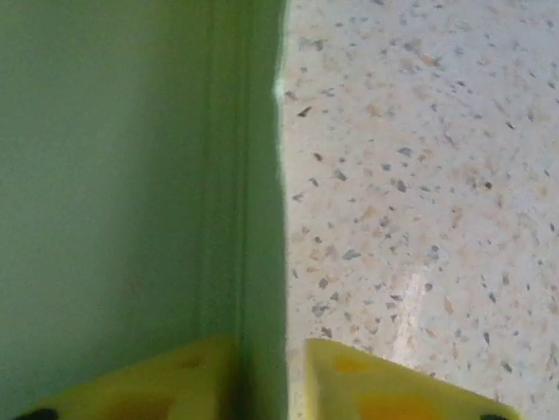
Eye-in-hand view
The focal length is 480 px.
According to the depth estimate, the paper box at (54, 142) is 9.8 centimeters from the camera.
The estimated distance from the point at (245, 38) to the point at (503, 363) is 10.2 centimeters.
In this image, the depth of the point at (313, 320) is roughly 10.6 centimeters.
